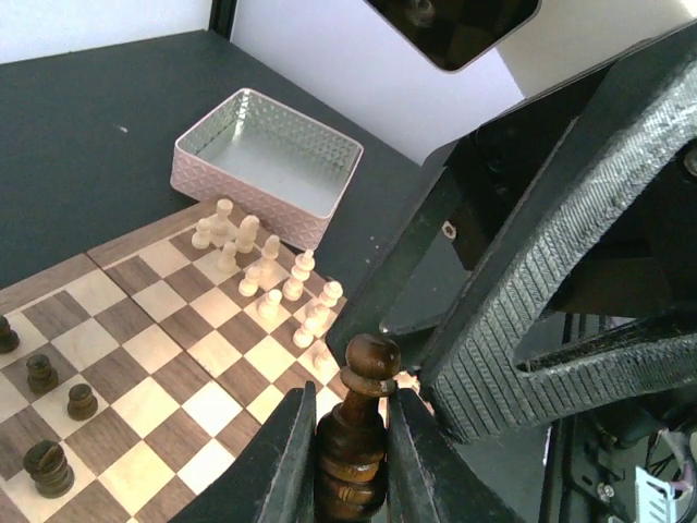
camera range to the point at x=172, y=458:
26.3 centimetres
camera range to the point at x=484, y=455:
37.6 centimetres
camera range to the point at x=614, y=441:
42.5 centimetres
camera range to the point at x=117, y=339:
29.7 centimetres
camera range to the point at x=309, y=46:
71.3 centimetres
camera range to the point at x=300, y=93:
68.8 centimetres
